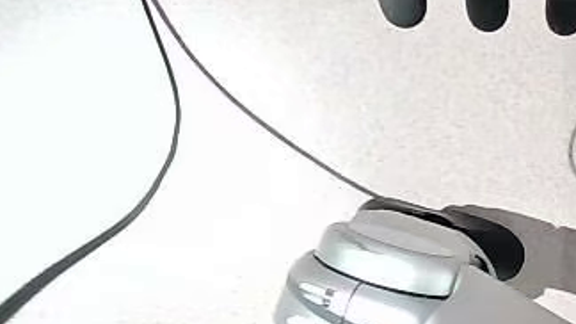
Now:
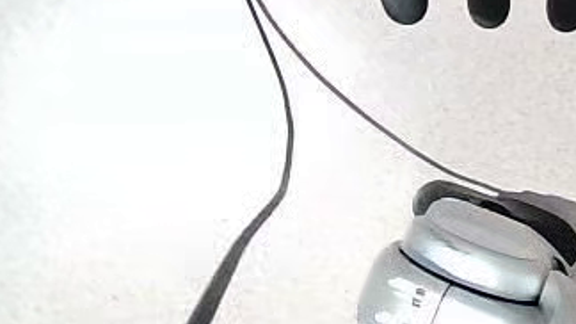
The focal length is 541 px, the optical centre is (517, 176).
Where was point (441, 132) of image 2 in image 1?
[378, 151]
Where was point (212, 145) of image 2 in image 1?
[138, 180]
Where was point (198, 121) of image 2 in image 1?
[121, 158]
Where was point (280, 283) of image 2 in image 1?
[218, 317]
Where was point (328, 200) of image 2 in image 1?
[264, 227]
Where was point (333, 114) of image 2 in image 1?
[264, 141]
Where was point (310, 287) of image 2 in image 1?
[251, 318]
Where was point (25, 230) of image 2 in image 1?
out of view
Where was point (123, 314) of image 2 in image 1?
out of view
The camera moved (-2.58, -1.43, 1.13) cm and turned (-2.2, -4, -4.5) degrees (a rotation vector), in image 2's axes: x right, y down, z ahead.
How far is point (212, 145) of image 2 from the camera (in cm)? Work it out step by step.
In image 1: (138, 180)
Lens distortion: too large to triangulate
Estimated depth ≈ 58.2 cm
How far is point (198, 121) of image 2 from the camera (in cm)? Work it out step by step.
In image 1: (121, 158)
Lens distortion: too large to triangulate
Estimated depth ≈ 58.1 cm
